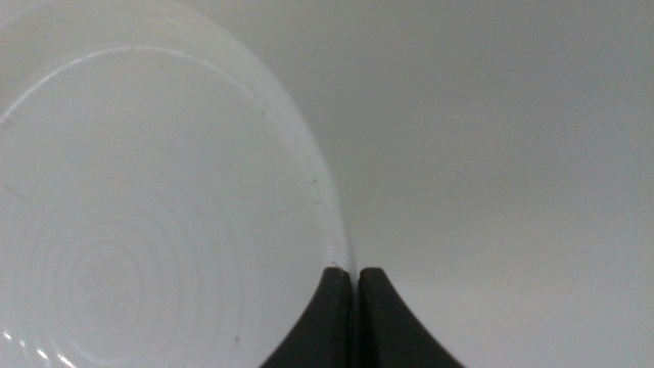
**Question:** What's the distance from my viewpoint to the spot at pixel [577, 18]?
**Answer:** 26.4 cm.

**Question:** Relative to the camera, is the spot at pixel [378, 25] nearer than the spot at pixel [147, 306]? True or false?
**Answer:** False.

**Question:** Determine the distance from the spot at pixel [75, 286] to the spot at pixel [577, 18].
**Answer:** 28.2 cm.

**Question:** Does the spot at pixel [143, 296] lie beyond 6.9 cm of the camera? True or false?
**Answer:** True.

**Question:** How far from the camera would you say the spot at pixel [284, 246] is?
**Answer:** 13.9 cm.

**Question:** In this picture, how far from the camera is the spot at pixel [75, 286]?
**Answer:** 15.1 cm.

